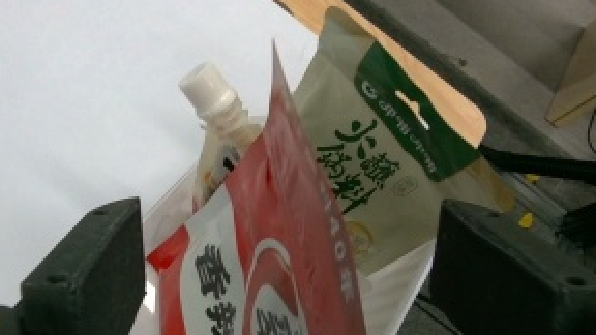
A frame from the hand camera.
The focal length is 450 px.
Q: If a zoomed-in crop is centered on the green packet seen at (398, 162) and I want it on the small white cap seen at (210, 92) instead, which way do I slide the crop, right or left?
[1] left
[2] right
A: [1] left
Q: From the camera's view, which side of the green packet seen at (398, 162) faces away from the small white cap seen at (210, 92), left or right, so a sideways reach there won't hit the small white cap seen at (210, 92)?
[1] right
[2] left
A: [1] right
Q: With y measured upward from the image's bottom edge, is the y of the small white cap seen at (210, 92) less than the y of the green packet seen at (398, 162)?
[1] yes
[2] no
A: [2] no
